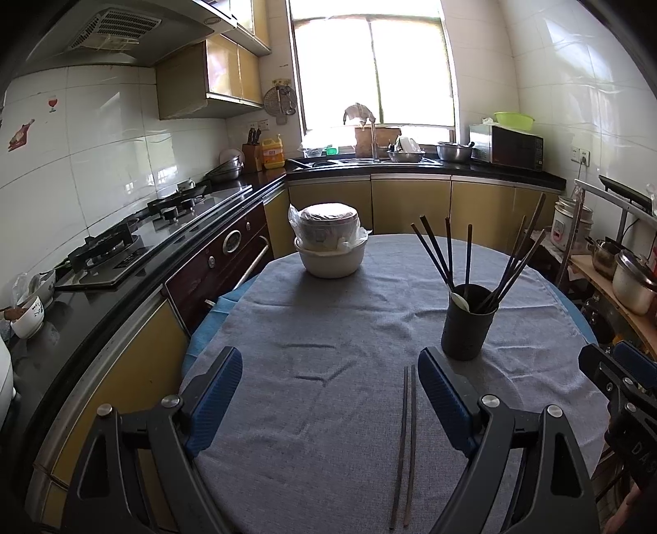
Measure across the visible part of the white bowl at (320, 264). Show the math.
Actual size ~ 14.7 cm
Opposite edges: (300, 258), (362, 259)
Size in pixels = sqrt((362 - 300)**2 + (259 - 258)**2) = 62 px
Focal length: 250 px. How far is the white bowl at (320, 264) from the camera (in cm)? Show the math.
Distance from the camera = focal length * actual size / size in pixels = 250 * 14.7 / 62 = 59.3 cm
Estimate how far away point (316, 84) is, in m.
1.395
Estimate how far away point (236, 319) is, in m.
0.502
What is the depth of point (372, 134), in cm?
140.6
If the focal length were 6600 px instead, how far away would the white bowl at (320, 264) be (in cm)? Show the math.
Distance from the camera = focal length * actual size / size in pixels = 6600 * 14.7 / 62 = 1564.8 cm
